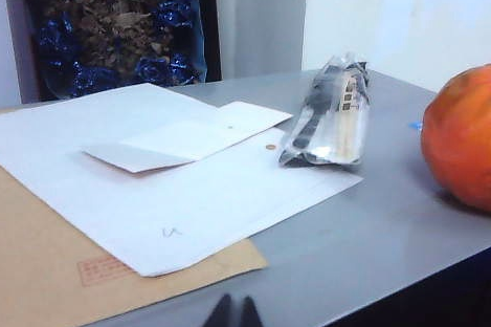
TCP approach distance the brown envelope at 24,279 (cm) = 5.8
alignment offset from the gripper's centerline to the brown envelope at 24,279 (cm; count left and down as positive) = [+8.6, +5.9]
